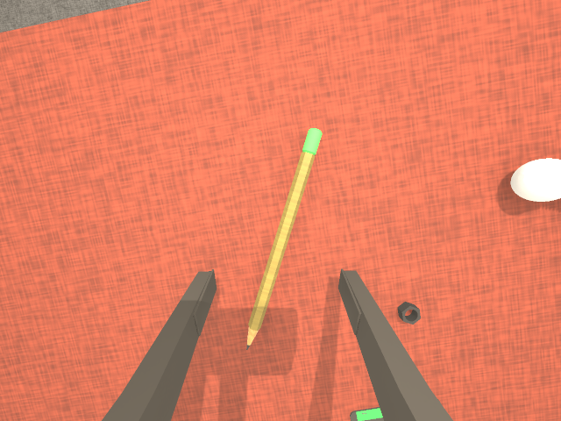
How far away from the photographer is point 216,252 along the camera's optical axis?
0.393ft

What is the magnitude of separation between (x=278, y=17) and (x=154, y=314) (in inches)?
6.95

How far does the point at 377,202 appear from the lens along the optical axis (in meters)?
0.116

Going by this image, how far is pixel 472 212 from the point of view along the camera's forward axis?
115 mm

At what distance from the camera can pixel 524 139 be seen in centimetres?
11.1

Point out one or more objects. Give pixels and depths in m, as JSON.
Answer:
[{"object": "pencil", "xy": [283, 231], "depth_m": 0.111}, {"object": "bulb", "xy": [538, 180], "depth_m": 0.097}, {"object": "nut", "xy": [412, 316], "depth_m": 0.119}]

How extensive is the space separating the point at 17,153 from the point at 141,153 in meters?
0.069

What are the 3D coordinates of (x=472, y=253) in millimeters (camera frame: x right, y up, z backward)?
(107, -24, -117)

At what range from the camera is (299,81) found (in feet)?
0.363

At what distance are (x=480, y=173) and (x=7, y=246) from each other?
0.269 meters

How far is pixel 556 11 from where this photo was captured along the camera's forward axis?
4.15 inches

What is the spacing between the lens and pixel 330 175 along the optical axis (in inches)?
4.52

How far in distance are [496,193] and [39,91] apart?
9.94 inches

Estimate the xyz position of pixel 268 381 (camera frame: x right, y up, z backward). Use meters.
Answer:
(-0.007, -0.102, -0.127)

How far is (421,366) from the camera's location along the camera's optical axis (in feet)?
0.407
